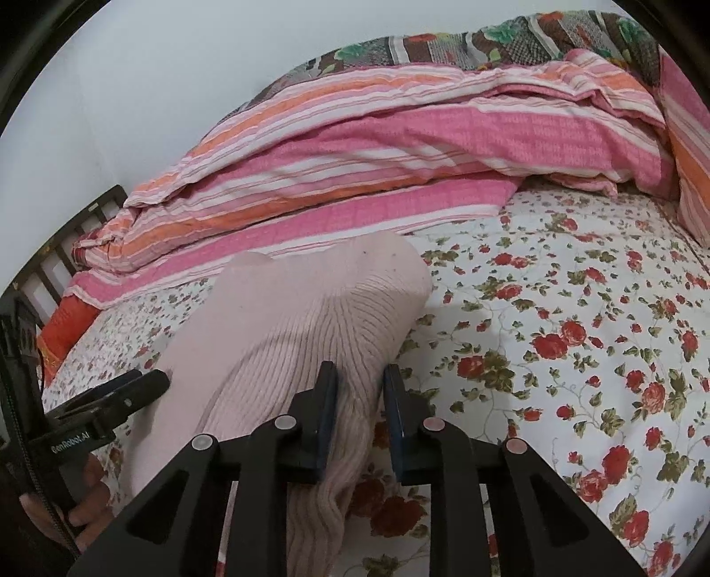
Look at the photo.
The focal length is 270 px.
Q: Locate the garment with one point. Don't guess: give 'none' if it isn't shown.
A: 302,319
Q: Please identify which of the surface at 238,336 and the surface at 247,140 is nearest the camera. Tell me briefly.
A: The nearer one is the surface at 238,336.
Q: Work out how far the surface at 583,329 is from the surface at 245,118. Tell me briefly.
A: Straight line: 20.5 inches.
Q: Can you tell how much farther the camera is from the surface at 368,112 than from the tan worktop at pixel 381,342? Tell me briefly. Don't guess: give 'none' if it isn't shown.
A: none
